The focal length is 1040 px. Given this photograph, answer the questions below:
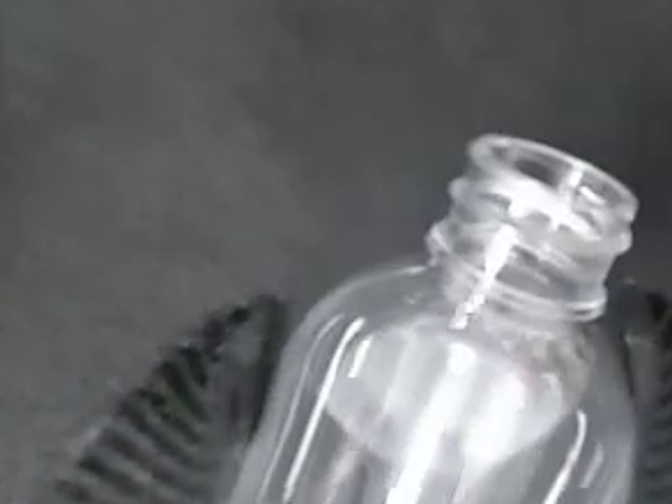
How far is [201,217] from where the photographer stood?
5.81 inches

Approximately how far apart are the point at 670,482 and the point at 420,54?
6.4 centimetres

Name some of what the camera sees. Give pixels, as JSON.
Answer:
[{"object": "clear bottle", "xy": [440, 493]}]

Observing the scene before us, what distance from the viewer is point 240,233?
14.7 cm

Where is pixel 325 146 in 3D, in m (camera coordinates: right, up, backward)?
(-0.001, 0.014, -0.141)

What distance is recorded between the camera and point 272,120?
142mm

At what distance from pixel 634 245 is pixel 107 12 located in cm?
7.7

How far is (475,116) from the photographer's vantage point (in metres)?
0.135

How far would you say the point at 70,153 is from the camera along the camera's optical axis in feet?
0.491

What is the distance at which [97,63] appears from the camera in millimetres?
145

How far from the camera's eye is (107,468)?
0.336 ft

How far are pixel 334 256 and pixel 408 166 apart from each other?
0.016 metres

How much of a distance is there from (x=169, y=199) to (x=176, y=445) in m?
0.051

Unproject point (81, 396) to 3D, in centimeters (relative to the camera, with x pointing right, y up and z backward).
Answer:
(-3.7, -2.1, -15.9)

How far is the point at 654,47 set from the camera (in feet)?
0.418
